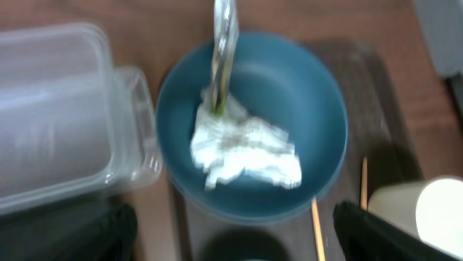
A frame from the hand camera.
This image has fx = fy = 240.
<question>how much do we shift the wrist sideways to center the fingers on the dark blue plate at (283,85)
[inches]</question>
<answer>Should be 2.5 in right.</answer>
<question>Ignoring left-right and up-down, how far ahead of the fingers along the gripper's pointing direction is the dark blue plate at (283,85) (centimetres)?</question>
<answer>21.7 cm.</answer>
